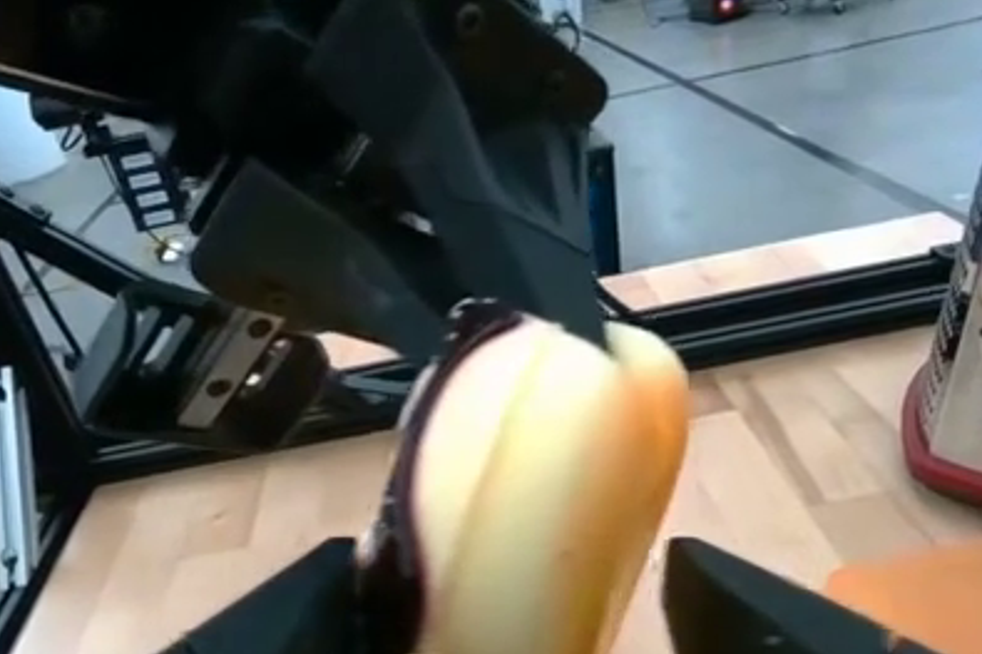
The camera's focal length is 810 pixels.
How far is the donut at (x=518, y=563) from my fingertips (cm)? 1.8 cm
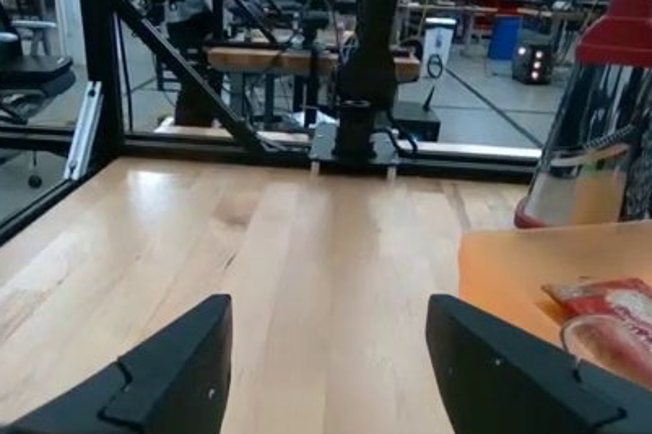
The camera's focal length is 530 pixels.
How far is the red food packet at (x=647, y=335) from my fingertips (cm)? 38.6 cm
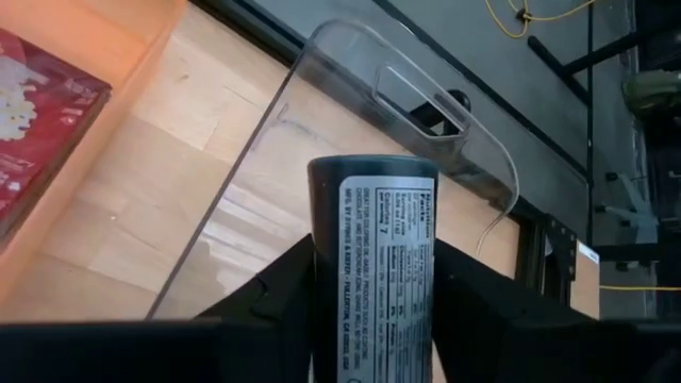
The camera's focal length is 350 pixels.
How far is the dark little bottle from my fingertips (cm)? 3.5 cm
